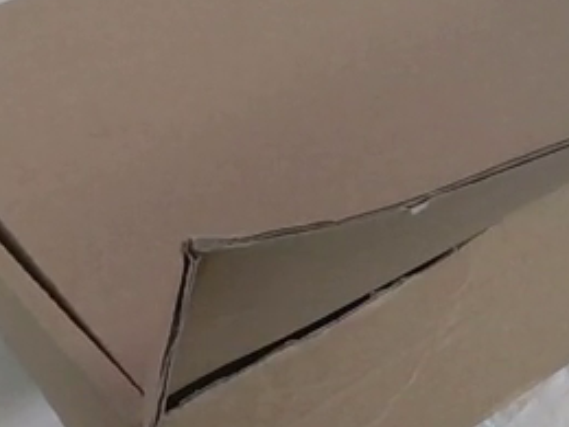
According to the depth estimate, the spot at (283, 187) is 18.4 centimetres from the camera.
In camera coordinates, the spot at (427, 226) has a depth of 16.2 centimetres.
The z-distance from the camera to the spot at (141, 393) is 13.8 centimetres.
